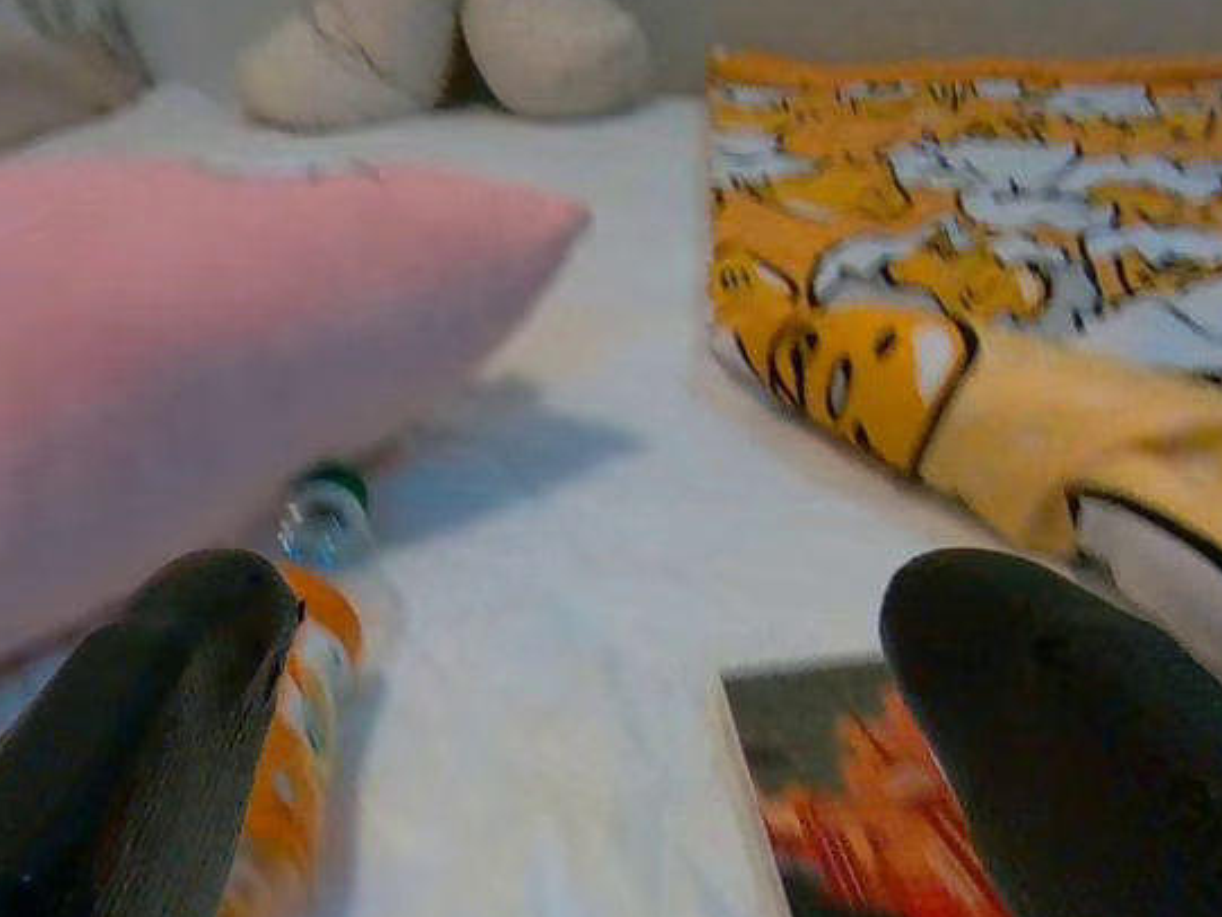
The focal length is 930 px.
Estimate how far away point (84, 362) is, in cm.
27.9
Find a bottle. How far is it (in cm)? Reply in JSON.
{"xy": [326, 534], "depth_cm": 36.3}
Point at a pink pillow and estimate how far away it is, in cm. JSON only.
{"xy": [75, 367], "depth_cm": 27.8}
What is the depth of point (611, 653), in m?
0.324
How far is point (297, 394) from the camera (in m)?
0.321
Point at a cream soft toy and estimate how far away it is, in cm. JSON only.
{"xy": [556, 50], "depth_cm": 94.7}
